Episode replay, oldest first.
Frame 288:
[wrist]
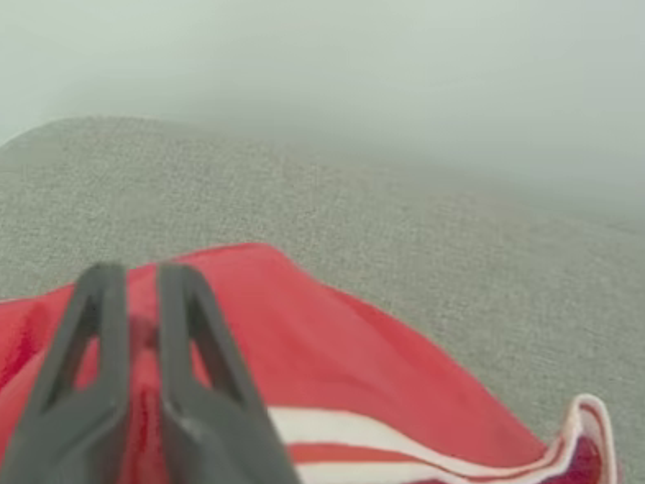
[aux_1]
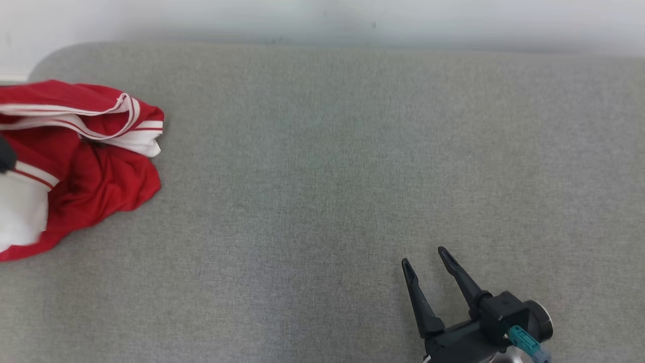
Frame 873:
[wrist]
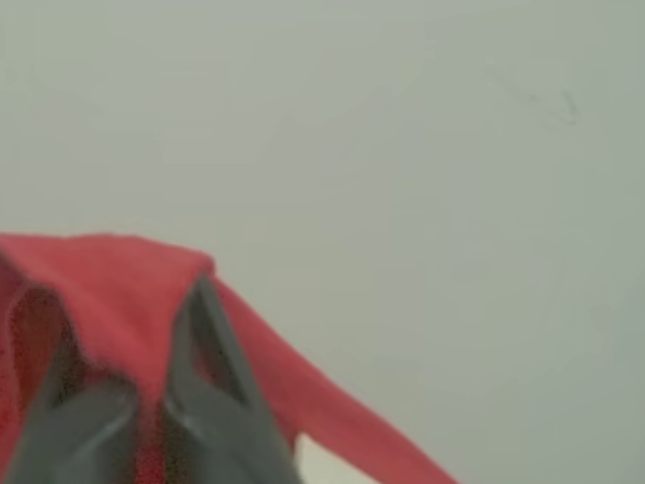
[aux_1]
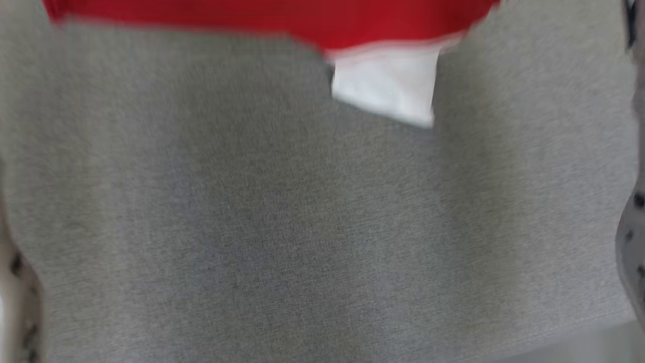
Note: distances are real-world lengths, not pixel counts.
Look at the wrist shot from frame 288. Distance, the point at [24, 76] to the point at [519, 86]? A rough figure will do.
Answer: My estimate is 345 mm.
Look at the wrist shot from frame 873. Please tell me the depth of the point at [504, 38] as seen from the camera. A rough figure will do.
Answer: 542 mm.
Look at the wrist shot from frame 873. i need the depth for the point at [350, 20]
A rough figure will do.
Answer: Approximately 428 mm.
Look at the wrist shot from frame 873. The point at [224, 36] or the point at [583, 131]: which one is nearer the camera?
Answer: The point at [224, 36], it seems.
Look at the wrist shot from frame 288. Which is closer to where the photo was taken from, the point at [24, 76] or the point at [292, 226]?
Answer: The nearer one is the point at [292, 226].
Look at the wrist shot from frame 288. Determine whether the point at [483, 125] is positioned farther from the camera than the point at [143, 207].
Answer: Yes
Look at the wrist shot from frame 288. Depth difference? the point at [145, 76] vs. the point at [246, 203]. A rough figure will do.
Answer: Something like 155 mm.
